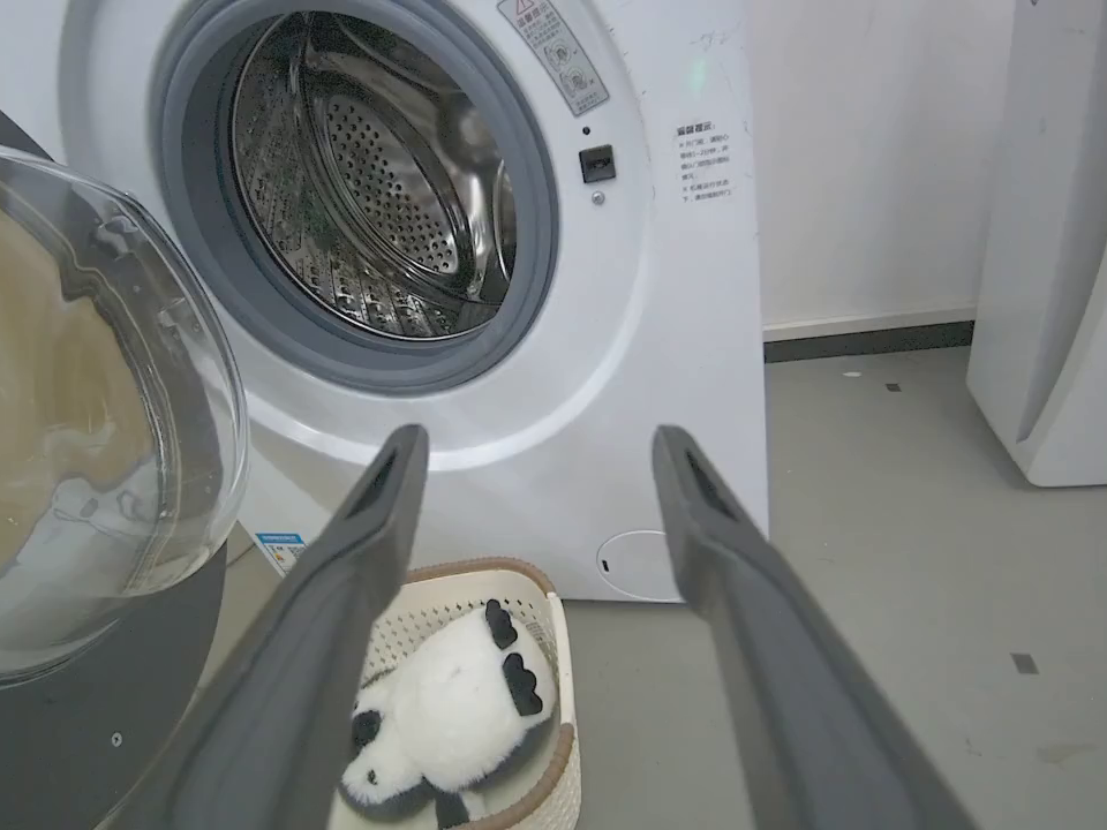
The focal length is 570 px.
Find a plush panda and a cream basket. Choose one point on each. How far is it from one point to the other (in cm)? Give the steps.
Plush panda: at (452, 716), depth: about 47.6 cm
Cream basket: at (534, 802), depth: about 37.2 cm
Offset in the image plane: about 6.8 cm
Depth offset = 47.6 - 37.2 = 10.4 cm
Distance = sqrt(offset in the image plane^2 + depth offset^2) = sqrt(6.8^2 + 10.4^2) = 12.4 cm
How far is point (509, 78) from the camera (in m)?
0.367
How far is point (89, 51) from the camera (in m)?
0.417
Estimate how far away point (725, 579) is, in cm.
7.8
